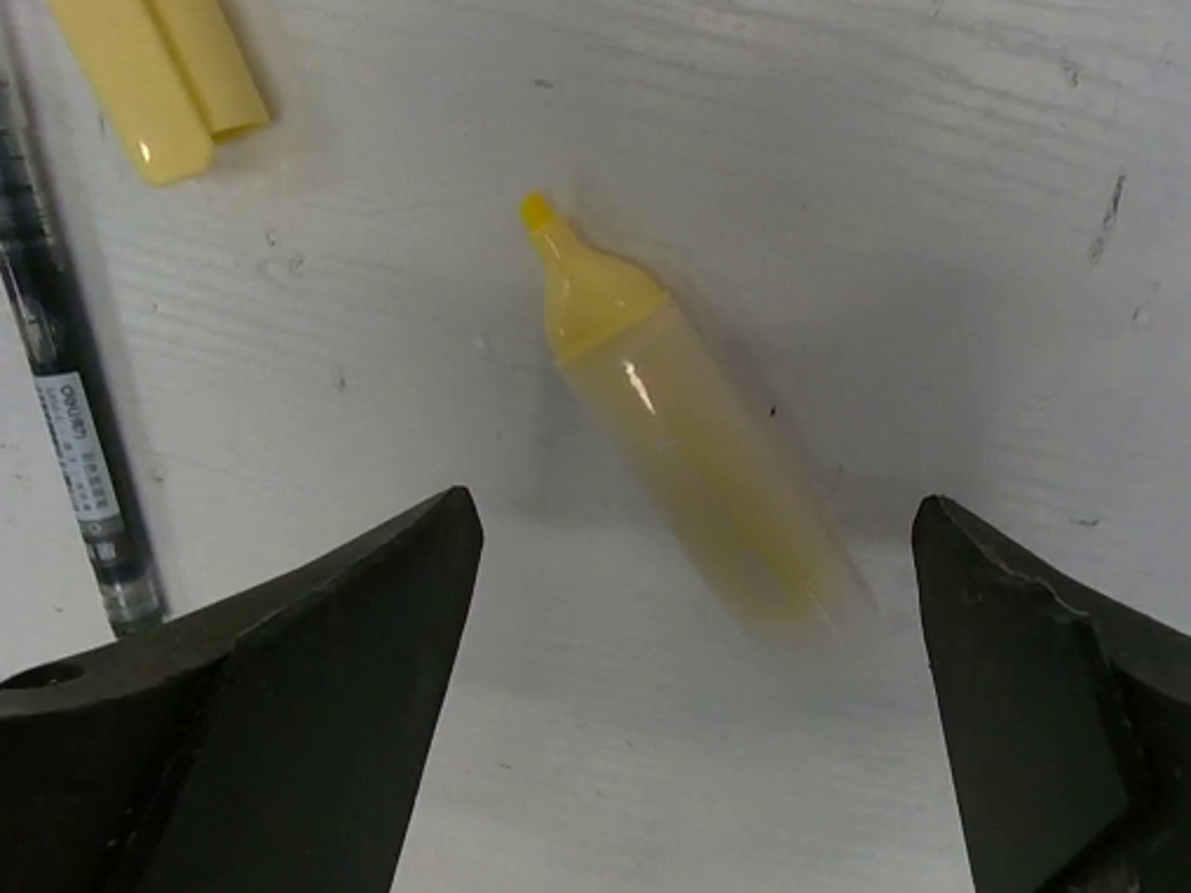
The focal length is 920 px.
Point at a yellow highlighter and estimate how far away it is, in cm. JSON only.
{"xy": [749, 526], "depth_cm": 16.6}
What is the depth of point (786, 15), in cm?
14.7
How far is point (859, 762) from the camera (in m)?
0.192
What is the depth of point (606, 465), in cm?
17.5
